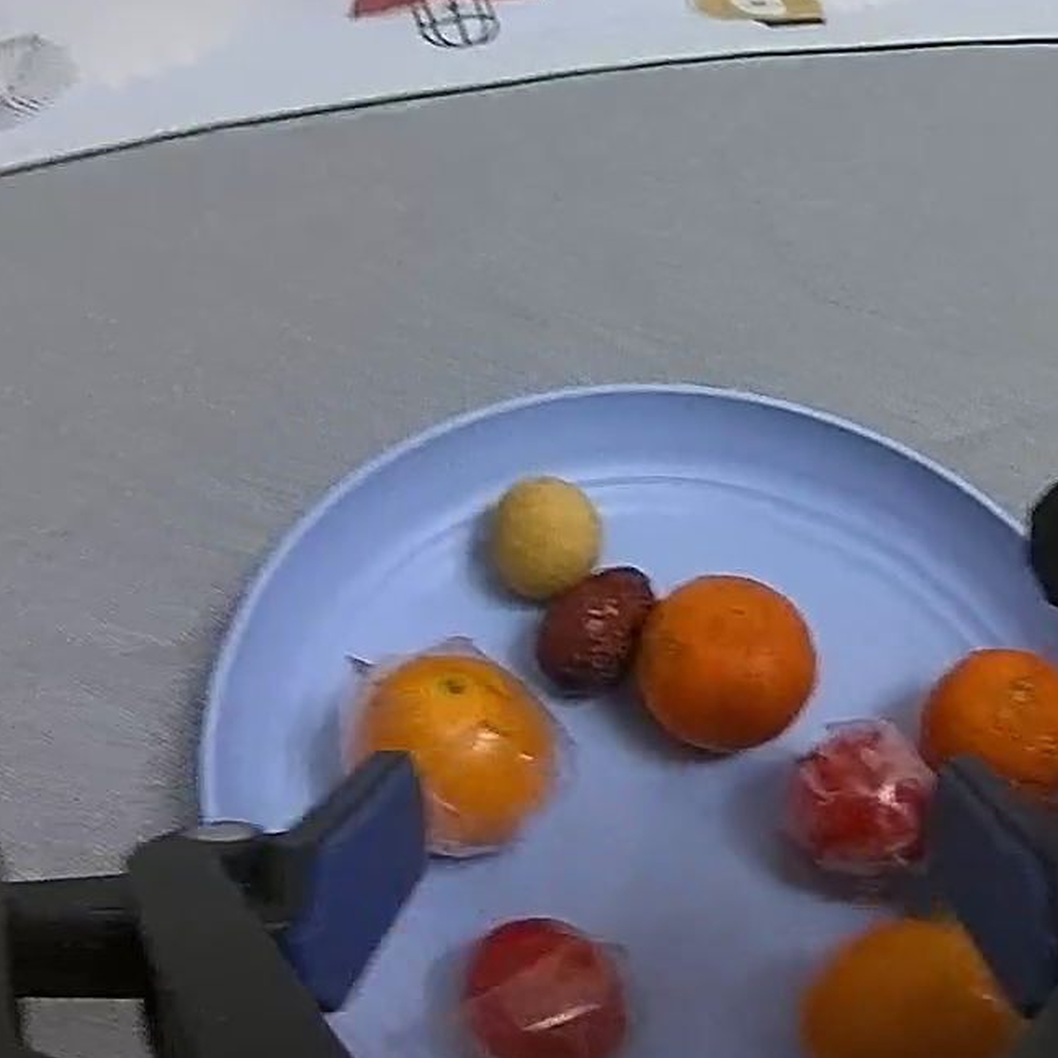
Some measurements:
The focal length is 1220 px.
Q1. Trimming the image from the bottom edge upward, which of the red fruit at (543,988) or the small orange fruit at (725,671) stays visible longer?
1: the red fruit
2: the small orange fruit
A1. 2

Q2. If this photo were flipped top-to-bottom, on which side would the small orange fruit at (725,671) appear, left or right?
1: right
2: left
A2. 1

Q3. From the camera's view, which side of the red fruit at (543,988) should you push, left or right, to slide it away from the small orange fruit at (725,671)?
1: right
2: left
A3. 1

